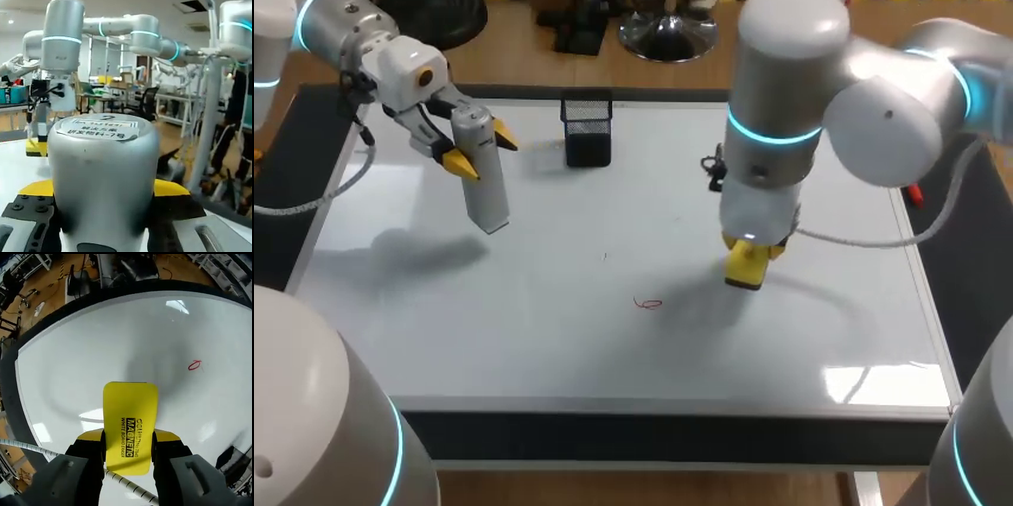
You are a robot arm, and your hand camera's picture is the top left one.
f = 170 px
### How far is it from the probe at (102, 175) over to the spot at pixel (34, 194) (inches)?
About 1.9 inches.

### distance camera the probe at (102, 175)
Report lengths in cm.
It's 6.0 centimeters away.

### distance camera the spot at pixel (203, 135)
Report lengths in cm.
Maybe 98.7 centimeters.

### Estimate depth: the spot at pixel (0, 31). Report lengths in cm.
Maybe 321.6 centimeters.

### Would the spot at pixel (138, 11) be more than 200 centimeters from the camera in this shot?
yep

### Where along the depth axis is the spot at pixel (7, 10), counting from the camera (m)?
Close to 2.298 meters.

